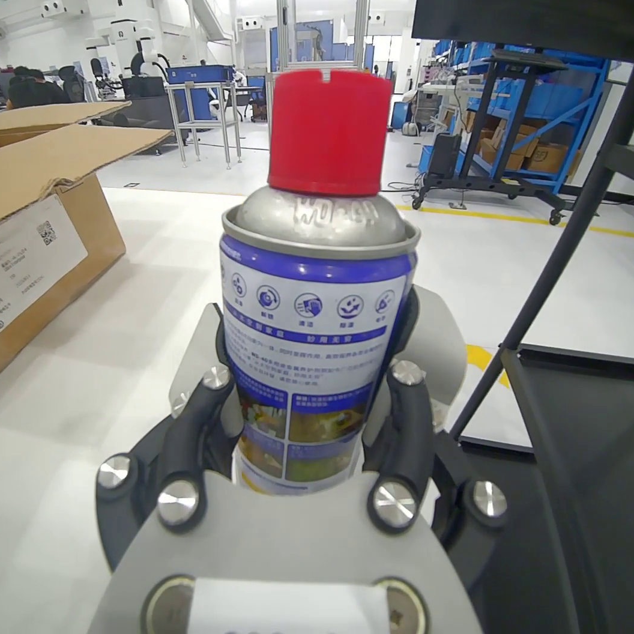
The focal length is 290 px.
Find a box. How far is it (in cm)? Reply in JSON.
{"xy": [22, 230], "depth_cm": 25.3}
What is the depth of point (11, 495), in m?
0.172
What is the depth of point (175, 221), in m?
0.476
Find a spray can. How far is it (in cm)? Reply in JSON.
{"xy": [318, 258], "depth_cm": 7.2}
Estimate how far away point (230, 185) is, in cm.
258.8
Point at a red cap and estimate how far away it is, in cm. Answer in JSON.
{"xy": [329, 128], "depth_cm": 7.0}
